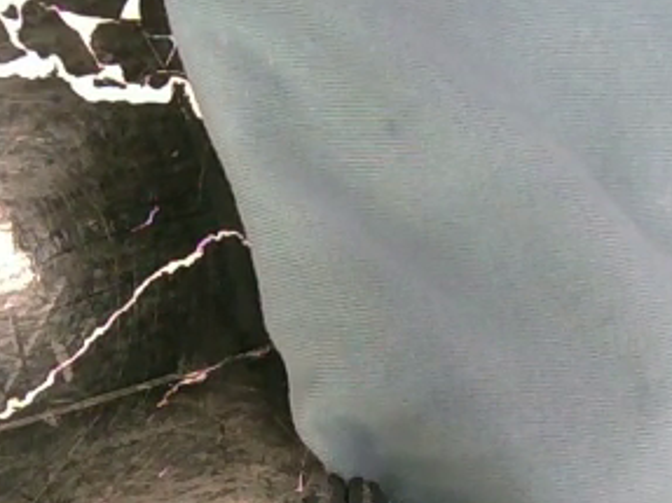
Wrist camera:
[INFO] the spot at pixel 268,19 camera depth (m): 0.162
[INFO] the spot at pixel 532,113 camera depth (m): 0.174
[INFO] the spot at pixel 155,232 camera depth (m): 0.175
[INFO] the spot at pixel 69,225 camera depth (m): 0.172
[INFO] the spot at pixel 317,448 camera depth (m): 0.172
